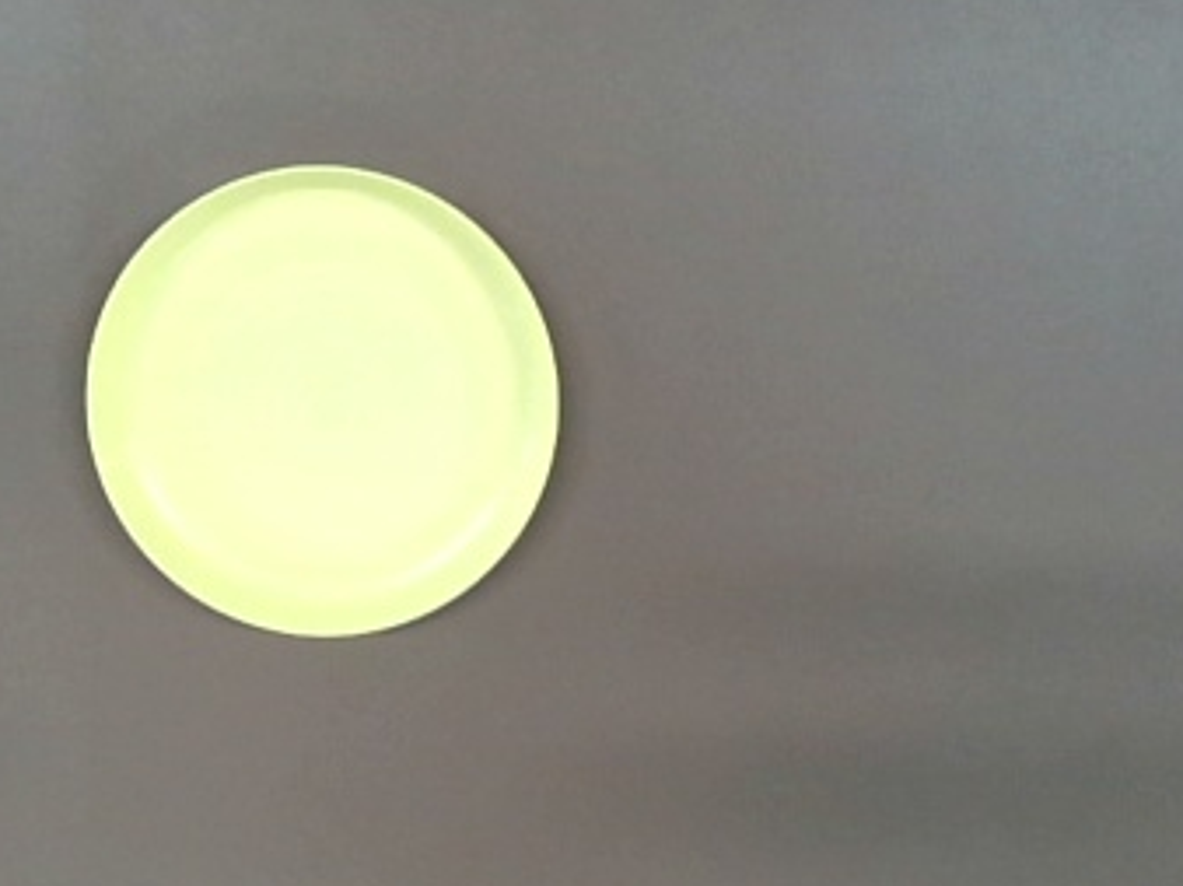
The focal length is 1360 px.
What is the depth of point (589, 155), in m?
0.529
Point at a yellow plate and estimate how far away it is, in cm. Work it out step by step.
Location: (320, 400)
Edges: (89, 400), (558, 400)
Span in the image = 558 − 89 = 469 px
Physical span ≈ 18.6 cm
Depth = focal length × physical span ÷ span in the image = 1360 × 18.6 ÷ 469 = 53.9 cm
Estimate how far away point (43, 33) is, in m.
0.518
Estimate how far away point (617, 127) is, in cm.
52.6
